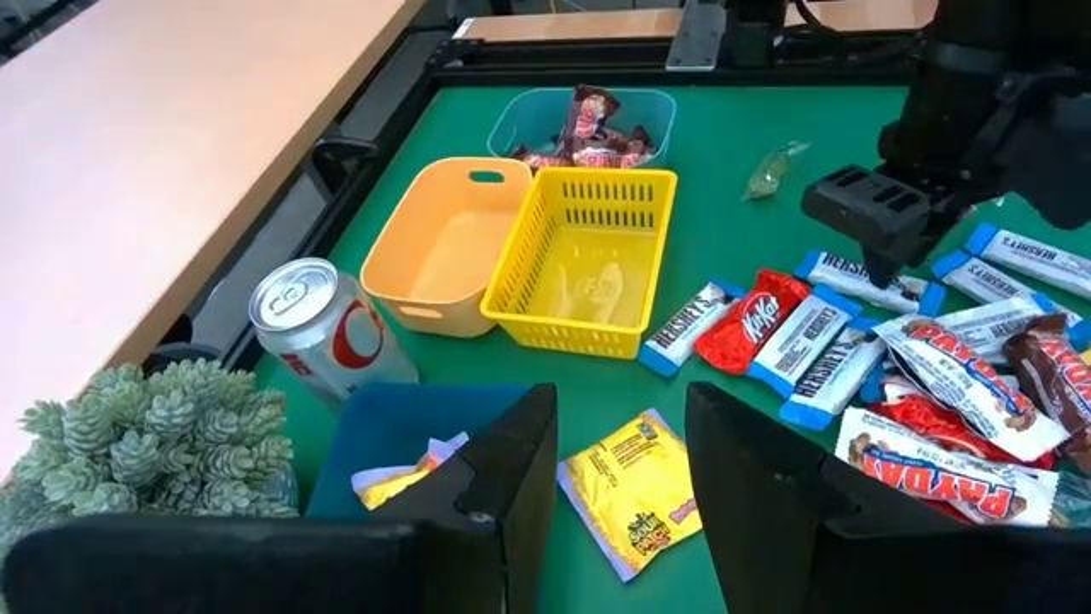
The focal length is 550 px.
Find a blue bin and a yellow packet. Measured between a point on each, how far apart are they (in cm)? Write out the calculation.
Blue bin: at (536, 113), depth ≈ 52.5 cm
Yellow packet: at (626, 486), depth ≈ 33.0 cm
Difference in the image plane ≈ 30.0 cm
Depth difference = 52.5 - 33.0 = 19.5 cm
Straight-line distance = sqrt(difference in the image plane^2 + depth difference^2) = sqrt(30.0^2 + 19.5^2) = 35.8 cm
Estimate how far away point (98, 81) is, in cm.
83.0
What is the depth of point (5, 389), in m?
0.460
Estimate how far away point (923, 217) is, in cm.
27.9
